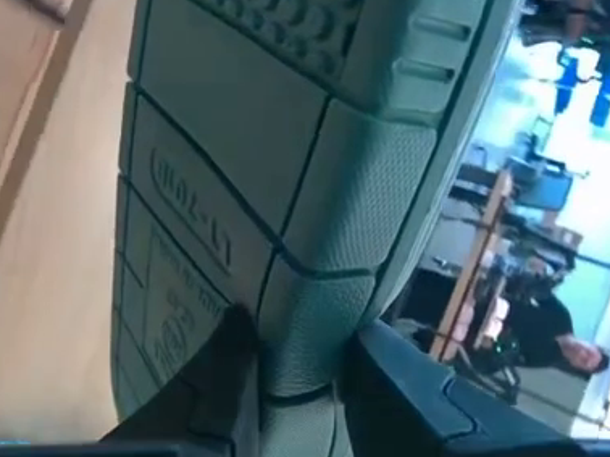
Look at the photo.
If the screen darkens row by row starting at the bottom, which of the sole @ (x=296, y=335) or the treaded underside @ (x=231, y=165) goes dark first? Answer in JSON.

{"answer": "the sole"}

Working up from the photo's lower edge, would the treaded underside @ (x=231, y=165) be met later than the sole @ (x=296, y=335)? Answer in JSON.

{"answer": "yes"}

